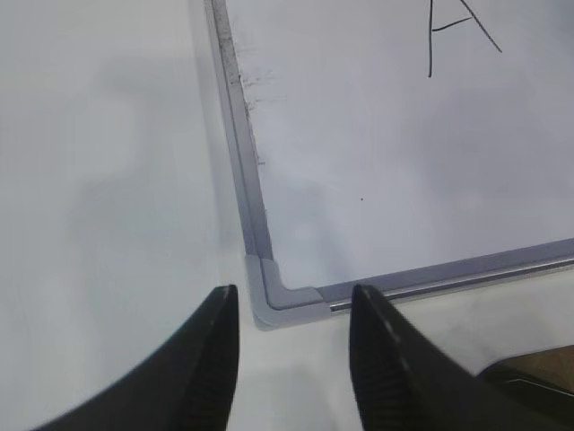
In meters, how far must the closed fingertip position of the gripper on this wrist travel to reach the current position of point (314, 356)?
0.171

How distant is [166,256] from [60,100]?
0.536ft

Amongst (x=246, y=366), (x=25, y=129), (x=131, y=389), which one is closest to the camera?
(x=131, y=389)

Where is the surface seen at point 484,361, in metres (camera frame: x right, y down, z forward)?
(0.125, 0.101, 0.281)

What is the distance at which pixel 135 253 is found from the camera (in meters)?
0.306

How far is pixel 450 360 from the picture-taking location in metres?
0.082

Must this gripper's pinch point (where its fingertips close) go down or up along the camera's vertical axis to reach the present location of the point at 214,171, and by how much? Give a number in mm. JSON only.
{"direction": "up", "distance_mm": 58}

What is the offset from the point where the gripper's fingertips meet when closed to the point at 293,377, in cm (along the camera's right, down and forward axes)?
(0.1, 7.4, 15.4)

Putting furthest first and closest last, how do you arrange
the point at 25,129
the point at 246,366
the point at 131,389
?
the point at 25,129 → the point at 246,366 → the point at 131,389

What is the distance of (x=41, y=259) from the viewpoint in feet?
1.006

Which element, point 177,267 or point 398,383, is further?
point 177,267

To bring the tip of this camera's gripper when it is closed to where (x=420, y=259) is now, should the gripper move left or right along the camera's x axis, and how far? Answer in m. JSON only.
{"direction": "right", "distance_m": 0.085}

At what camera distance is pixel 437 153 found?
0.322m

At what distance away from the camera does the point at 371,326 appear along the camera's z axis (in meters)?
0.095

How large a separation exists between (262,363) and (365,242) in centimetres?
10.2

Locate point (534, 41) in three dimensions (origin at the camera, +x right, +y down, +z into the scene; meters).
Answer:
(0.199, -0.128, 0.358)

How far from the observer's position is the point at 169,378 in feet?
0.245

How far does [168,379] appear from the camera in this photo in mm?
74

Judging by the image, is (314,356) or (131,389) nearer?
(131,389)

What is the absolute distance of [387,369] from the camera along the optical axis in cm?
8.5

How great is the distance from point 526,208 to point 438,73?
12.3 centimetres

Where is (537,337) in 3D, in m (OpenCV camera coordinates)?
(0.159, 0.087, 0.284)

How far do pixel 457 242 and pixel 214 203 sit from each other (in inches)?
6.69

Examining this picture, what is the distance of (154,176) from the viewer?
1.079 feet

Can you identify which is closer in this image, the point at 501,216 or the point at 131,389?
the point at 131,389

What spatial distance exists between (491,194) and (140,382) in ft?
0.954

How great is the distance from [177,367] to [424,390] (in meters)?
0.042
